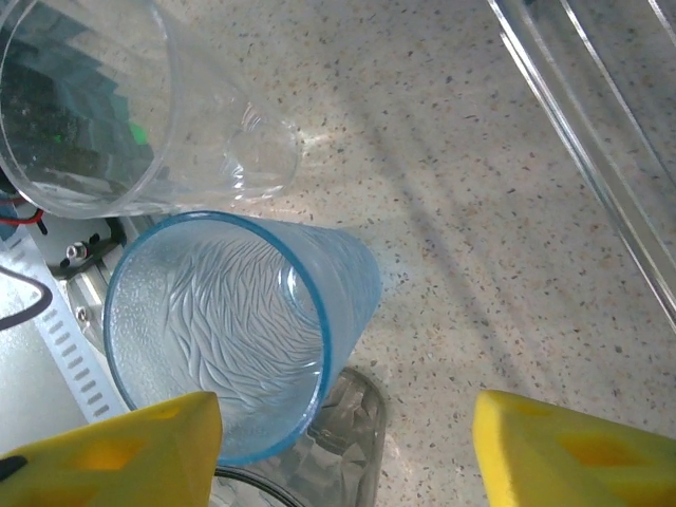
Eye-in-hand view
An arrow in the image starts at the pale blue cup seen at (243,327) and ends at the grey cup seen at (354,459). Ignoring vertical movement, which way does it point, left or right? Right.
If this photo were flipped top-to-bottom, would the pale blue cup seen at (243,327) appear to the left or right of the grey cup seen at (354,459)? Left.
